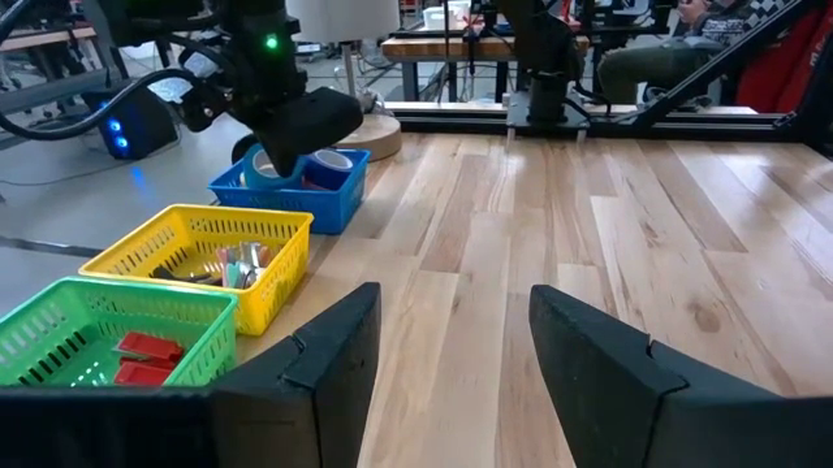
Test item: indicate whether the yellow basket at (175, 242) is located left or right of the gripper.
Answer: Left.
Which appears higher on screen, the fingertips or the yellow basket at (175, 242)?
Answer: The yellow basket at (175, 242).
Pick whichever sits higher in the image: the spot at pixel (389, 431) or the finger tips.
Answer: The finger tips.
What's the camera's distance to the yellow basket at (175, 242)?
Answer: 40.6 cm.
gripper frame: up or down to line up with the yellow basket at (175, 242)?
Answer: Down.
